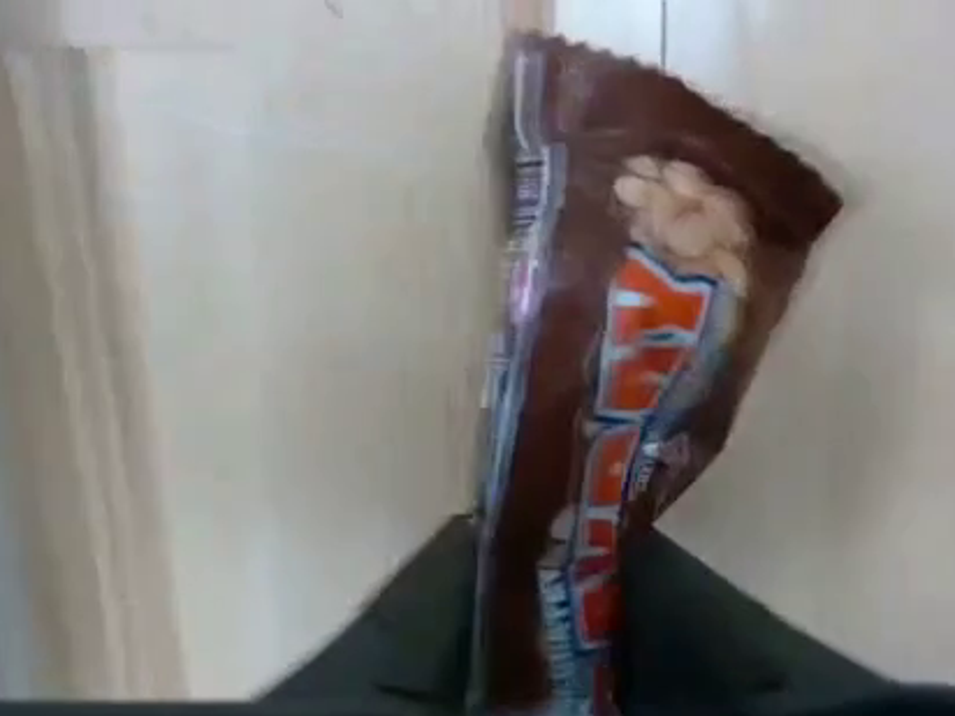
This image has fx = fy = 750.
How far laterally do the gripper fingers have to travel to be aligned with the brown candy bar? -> Right 0.4 inches
